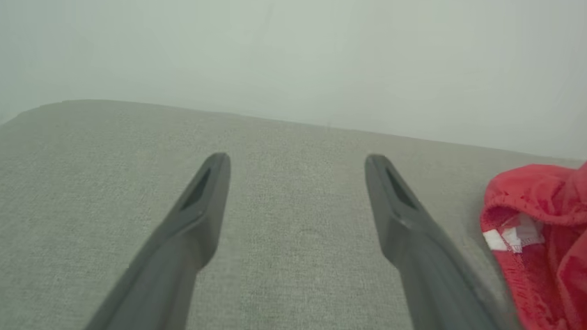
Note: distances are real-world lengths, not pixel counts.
Calculate the distance from point [546, 234] to point [207, 14]. -> ~57.5 cm
Point [160, 123] or point [120, 31]: which one is nearer the camera? -> point [160, 123]
Looking at this photo, what's the depth of point [314, 257]? -> ~27.0 cm
What's the distance from my viewpoint to point [34, 256]? -> ~23.1 cm
Next: point [207, 14] or point [346, 261], which is closer to the camera? -> point [346, 261]
Distance of point [546, 234] from the lens? -> ~29.3 cm
